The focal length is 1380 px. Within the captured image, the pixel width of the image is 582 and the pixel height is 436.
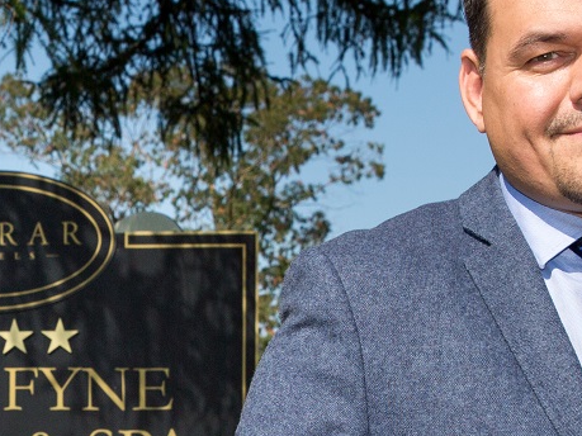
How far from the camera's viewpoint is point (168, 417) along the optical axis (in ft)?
21.1

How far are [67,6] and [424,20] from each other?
98.9 inches

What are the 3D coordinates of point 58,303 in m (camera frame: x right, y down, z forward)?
(-1.08, 0.40, 6.49)

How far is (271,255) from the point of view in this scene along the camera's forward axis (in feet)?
73.1

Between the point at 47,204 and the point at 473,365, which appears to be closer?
the point at 473,365

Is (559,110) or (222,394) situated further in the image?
(222,394)

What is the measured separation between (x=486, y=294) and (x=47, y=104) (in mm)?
8290

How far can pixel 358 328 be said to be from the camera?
167 centimetres

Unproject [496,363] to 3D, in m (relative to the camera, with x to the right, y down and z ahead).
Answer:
(0.25, 0.17, 1.66)

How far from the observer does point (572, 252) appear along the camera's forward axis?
178cm

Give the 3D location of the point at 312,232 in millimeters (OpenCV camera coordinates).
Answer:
(358, 240, 22849)

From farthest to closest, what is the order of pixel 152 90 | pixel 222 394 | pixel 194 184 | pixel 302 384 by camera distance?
pixel 194 184, pixel 152 90, pixel 222 394, pixel 302 384

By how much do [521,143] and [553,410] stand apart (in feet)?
1.13

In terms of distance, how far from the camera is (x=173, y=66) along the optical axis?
32.6 ft

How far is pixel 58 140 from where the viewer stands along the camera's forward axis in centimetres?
2370

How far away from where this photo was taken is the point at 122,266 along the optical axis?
6.48 meters

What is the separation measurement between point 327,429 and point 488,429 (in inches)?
7.5

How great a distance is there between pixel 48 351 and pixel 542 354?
508 cm

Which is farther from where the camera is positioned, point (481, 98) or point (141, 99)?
point (141, 99)

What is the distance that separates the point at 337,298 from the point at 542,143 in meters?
0.32

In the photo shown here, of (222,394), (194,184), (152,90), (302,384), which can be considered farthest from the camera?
(194,184)

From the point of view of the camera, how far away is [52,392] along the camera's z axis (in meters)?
6.48

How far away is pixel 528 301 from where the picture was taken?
1705 millimetres
